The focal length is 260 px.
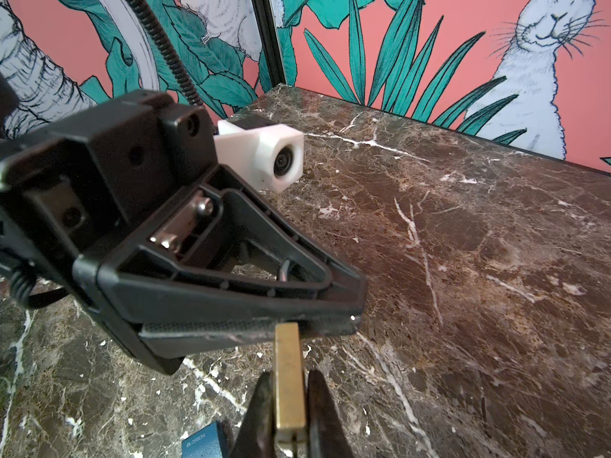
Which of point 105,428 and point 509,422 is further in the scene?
point 105,428

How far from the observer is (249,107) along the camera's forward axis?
0.637 meters

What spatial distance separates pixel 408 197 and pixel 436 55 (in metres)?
0.235

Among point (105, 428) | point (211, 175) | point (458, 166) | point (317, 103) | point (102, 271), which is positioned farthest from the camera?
point (317, 103)

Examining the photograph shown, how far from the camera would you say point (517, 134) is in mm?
414

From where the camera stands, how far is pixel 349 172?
0.422 metres

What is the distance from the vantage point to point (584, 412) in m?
0.207

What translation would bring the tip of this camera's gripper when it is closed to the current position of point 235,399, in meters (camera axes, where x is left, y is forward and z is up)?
(0.062, 0.152, -0.104)

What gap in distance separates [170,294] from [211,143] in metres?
0.062

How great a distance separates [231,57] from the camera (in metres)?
0.621

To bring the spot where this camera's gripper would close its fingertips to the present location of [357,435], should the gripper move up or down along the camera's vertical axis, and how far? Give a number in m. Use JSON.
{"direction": "down", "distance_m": 0.110}

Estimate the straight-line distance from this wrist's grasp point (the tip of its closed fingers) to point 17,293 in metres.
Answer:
0.110

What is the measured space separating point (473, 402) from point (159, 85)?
0.695m

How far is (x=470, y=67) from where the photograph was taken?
1.342 ft

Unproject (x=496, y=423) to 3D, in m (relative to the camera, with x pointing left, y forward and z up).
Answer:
(-0.150, 0.209, -0.144)

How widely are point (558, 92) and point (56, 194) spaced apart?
51.2 cm

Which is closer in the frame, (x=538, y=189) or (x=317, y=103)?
(x=538, y=189)

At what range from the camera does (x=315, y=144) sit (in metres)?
0.488

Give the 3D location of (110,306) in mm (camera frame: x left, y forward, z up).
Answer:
(61, 75, -23)

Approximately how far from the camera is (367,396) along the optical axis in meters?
0.232

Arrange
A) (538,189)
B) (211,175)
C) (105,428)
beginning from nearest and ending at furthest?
(211,175) < (105,428) < (538,189)

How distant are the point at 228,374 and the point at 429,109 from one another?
1.673 feet

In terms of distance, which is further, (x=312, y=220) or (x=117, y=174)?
(x=312, y=220)

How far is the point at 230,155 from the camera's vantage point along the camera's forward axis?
14.2 centimetres

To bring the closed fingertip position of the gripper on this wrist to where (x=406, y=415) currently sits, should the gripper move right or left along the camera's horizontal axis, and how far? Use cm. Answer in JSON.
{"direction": "right", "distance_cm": 9.3}

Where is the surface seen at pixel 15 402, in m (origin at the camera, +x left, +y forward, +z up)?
(0.345, 0.273, -0.193)

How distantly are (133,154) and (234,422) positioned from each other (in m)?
0.246
